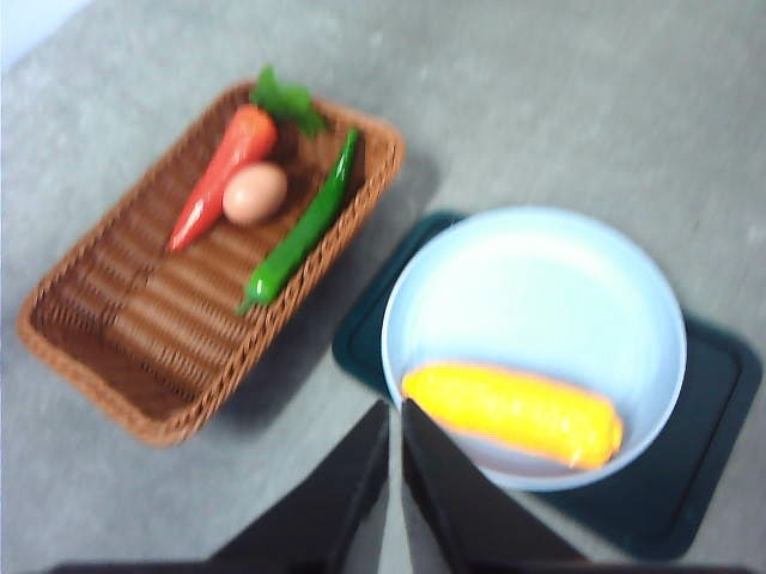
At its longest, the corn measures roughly 13.7 centimetres.
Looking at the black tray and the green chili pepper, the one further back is the green chili pepper.
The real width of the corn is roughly 4.7 centimetres.
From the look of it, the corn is 32.5 centimetres from the camera.
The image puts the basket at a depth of 45.6 centimetres.
